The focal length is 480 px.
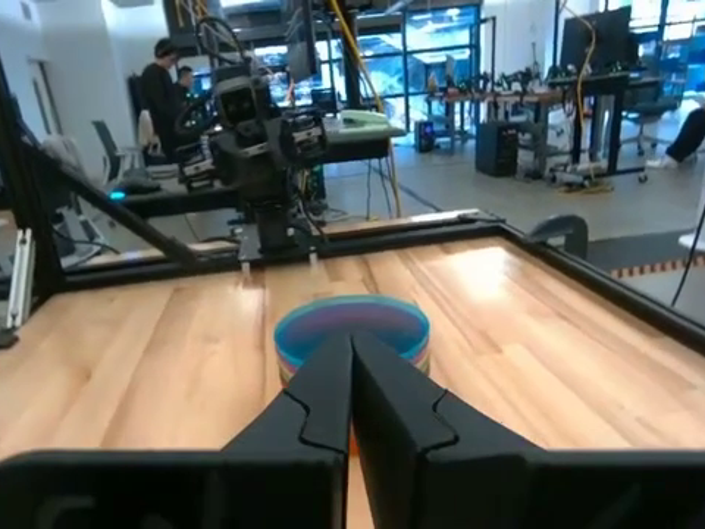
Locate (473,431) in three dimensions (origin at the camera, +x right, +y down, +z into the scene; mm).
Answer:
(16, 22, 64)

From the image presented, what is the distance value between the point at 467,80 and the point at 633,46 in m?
1.488

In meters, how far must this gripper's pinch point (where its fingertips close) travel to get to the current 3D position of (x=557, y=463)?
0.075

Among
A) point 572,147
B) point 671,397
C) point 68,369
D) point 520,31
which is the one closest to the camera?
point 671,397

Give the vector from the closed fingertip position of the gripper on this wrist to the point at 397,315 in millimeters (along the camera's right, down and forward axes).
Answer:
(36, 23, 289)

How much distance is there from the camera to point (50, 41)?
4419 mm

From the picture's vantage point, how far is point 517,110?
4.944 metres

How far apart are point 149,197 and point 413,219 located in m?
0.647

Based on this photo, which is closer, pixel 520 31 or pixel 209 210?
pixel 209 210

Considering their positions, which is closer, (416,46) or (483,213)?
(483,213)

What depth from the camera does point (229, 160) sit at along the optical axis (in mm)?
555

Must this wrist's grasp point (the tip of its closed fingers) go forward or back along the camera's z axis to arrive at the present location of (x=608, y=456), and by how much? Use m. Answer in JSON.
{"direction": "back", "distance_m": 0.072}

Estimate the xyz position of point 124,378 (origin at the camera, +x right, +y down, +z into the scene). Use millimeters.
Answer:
(-235, 117, 466)

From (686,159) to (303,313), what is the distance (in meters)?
5.432

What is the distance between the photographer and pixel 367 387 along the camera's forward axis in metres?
0.084

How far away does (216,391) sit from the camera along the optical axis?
1.441ft

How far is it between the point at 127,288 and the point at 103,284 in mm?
50

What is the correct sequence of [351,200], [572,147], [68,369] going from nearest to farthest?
[68,369]
[351,200]
[572,147]

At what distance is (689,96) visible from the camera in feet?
13.785

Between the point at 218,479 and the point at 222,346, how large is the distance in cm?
51.2

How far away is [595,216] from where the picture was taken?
349.7cm

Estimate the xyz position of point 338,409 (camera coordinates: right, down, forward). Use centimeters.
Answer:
(-0.2, 2.1, 6.8)

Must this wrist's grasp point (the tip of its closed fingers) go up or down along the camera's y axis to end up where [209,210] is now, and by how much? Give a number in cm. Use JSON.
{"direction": "up", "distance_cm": 15.4}

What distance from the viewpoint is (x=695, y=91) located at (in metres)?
4.661

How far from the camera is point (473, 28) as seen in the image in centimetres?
499.2

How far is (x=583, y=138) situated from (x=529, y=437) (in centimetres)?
487.6

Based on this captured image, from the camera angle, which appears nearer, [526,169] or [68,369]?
[68,369]
